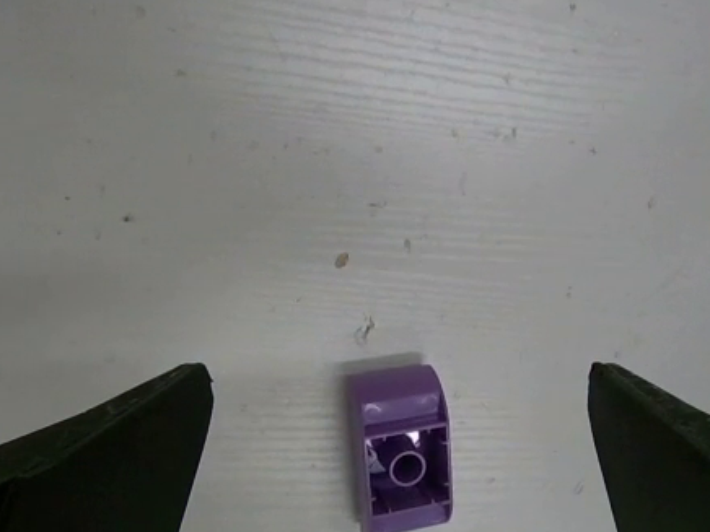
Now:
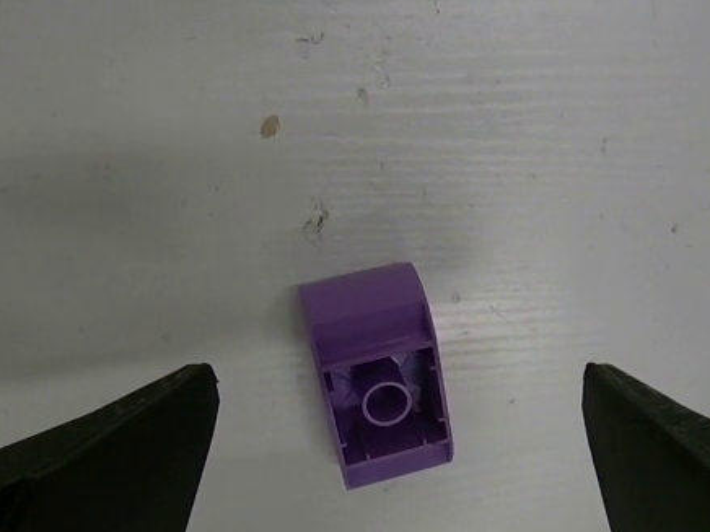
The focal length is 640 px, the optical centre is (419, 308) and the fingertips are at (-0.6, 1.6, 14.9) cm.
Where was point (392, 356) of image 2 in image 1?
[412, 434]
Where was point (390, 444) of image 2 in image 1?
[404, 503]
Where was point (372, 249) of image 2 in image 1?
[401, 353]
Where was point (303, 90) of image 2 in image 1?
[368, 237]
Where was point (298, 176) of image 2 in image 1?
[356, 296]
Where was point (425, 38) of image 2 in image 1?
[453, 210]
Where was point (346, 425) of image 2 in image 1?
[374, 485]
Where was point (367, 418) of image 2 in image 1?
[392, 479]
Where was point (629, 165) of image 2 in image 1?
[585, 306]
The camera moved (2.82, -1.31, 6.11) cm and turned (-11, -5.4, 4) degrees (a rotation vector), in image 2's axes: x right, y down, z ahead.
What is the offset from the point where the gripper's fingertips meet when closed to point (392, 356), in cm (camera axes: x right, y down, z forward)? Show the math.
In image 1: (412, 434)
Lens distortion: small
With the camera's turn undone = (412, 434) rotated by (11, 5.4, -4) degrees = (477, 308)
Shift in x = 477 - 392 = 85 px
Pixels from centre = 477 - 419 = 58 px
Depth = (focal length * move right - pixels from centre * move ahead) / shift = (640 * 2.82 - 58 * 6.11) / 85 = (1804.8 - 354.38) / 85 = 1450.42 / 85 = 17.1 cm
Right of the camera = (x - centre x) * depth / focal length = (392 - 419) * 17.1 / 640 = -0.7 cm
Down from the camera = (y - centre y) * depth / focal length = (356 - 308) * 17.1 / 640 = 1.3 cm
From the fingertips = (right, down, depth) - fingertips = (-0.7, 1.3, 17.1) - (-0.6, 1.6, 14.9) = (-0.1, -0.3, 2.2) cm
Would the fingertips close on that exact spot? no
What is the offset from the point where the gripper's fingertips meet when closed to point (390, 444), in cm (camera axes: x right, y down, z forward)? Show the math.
In image 1: (404, 503)
Lens distortion: small
With the camera's turn undone = (404, 503) rotated by (11, 5.4, -4) degrees = (473, 374)
Shift in x = 473 - 390 = 83 px
Pixels from centre = 473 - 419 = 54 px
Depth = (focal length * move right - pixels from centre * move ahead) / shift = (640 * 2.82 - 54 * 6.11) / 83 = (1804.8 - 329.94) / 83 = 1474.86 / 83 = 17.8 cm
Right of the camera = (x - centre x) * depth / focal length = (390 - 419) * 17.8 / 640 = -0.8 cm
Down from the camera = (y - centre y) * depth / focal length = (444 - 308) * 17.8 / 640 = 3.8 cm
From the fingertips = (right, down, depth) - fingertips = (-0.8, 3.8, 17.8) - (-0.6, 1.6, 14.9) = (-0.2, 2.2, 2.9) cm
Would the fingertips close on that exact spot? no
